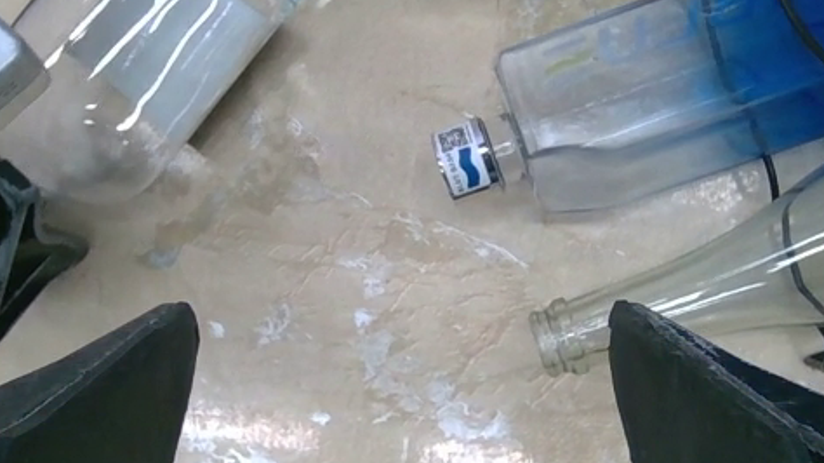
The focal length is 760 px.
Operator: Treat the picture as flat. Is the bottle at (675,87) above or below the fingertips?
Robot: In the picture, the bottle at (675,87) is above the fingertips.
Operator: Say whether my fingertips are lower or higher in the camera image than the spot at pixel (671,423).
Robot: In the camera image, the fingertips appear higher than the spot at pixel (671,423).
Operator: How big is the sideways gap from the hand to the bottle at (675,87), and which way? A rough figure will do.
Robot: Looks like 10 centimetres to the right.
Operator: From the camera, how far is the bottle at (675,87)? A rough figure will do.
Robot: That's 28 centimetres.
